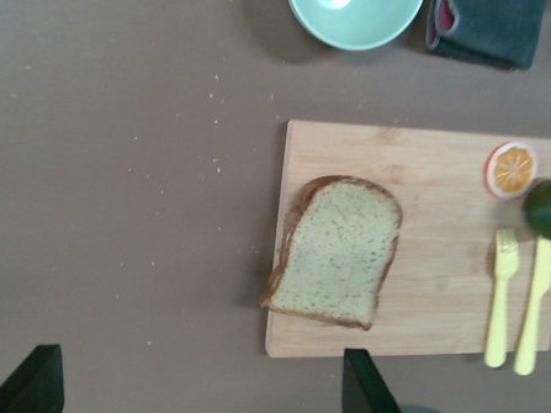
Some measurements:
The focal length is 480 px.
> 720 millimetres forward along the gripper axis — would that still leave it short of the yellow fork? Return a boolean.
false
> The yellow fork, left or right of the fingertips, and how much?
right: 294 millimetres
